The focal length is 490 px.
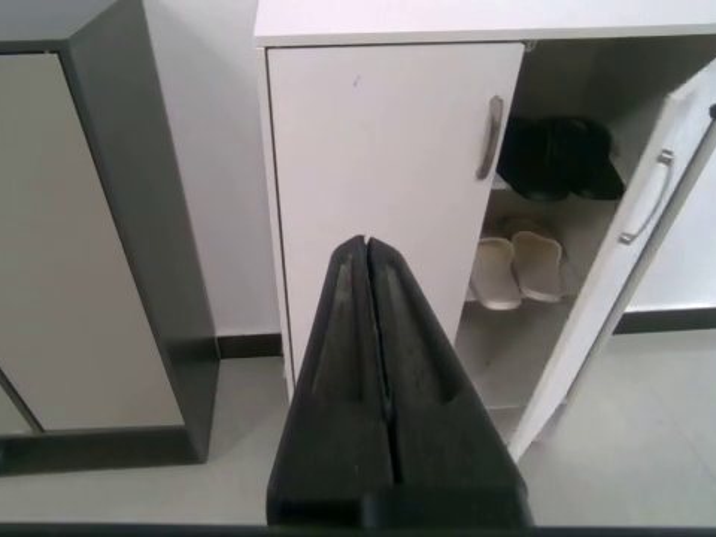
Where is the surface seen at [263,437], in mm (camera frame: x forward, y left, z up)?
(891, 178, -316)

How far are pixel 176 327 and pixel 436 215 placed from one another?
417 millimetres

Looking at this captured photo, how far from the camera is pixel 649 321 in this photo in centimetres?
111.6

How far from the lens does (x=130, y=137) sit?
54.5 centimetres

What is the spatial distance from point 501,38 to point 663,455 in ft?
2.78

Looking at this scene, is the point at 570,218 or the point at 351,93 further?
the point at 570,218

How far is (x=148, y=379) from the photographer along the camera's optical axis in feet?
2.23

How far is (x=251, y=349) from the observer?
1.02 meters

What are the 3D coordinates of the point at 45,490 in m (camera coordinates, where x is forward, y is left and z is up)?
(0.794, 0.539, -0.383)

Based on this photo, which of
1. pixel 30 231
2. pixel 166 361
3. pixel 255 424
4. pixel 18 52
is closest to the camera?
pixel 18 52

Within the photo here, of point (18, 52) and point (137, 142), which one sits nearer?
point (18, 52)

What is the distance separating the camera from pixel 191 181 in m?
0.78

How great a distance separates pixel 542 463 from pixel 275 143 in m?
0.76

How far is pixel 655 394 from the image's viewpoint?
1.01 meters

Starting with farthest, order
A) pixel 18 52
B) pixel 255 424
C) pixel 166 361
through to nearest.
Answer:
pixel 255 424 → pixel 166 361 → pixel 18 52

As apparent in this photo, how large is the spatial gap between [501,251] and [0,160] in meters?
0.66

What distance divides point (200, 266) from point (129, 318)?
0.29 metres

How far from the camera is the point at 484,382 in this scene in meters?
0.85

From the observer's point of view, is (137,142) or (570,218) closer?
(137,142)

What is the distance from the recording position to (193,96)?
69.2cm

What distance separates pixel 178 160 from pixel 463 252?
1.521ft

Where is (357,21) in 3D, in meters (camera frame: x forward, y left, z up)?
(0.448, 0.002, 0.226)

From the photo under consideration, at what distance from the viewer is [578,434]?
939 millimetres
